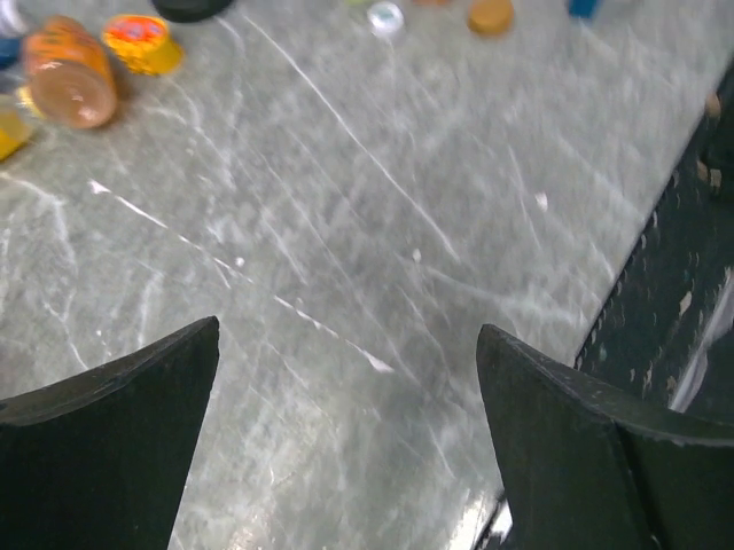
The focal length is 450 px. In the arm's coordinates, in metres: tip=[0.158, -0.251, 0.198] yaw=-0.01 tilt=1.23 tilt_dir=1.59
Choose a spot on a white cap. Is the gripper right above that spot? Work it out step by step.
White cap: pixel (383, 22)
Spot straight below the gripper: (383, 389)
Offset right in the image ≈ 0.003 m
Offset up in the image ≈ 0.320 m
Image right, in the arm's axes = (cos(yaw), sin(yaw)) = (cos(-0.01), sin(-0.01)) = (1.000, -0.010)
Image up, in the arm's axes = (-sin(yaw), cos(yaw)) = (0.010, 1.000)
Move = offset right × image right + offset up × image up = 0.003 × (1.000, -0.010) + 0.320 × (0.010, 1.000) = (0.006, 0.320) m
New position = tip + move = (0.158, -0.251) + (0.006, 0.320) = (0.164, 0.069) m
Length of the move = √(0.006² + 0.320²) = 0.320 m
Lined up (within 0.02 m)? 0.320 ≥ 0.02, so no
